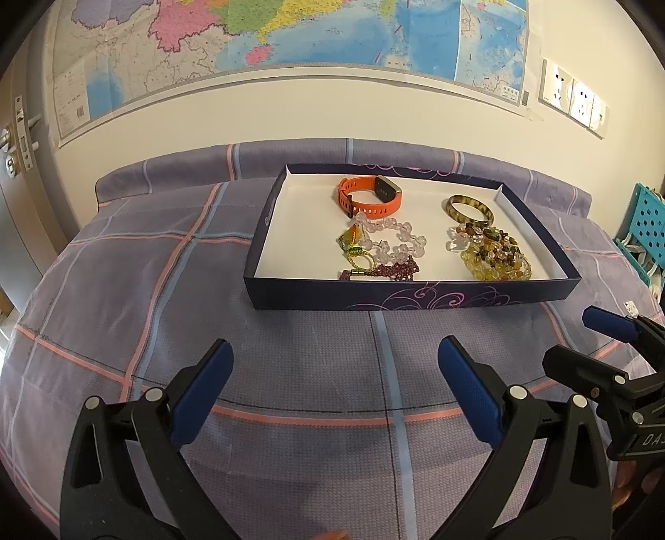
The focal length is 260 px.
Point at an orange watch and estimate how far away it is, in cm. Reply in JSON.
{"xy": [389, 194], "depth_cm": 25.9}
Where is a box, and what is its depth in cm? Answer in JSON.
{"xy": [294, 265], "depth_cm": 19.9}
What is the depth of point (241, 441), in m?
0.105
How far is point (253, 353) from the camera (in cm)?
14.6
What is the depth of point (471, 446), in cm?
10.3
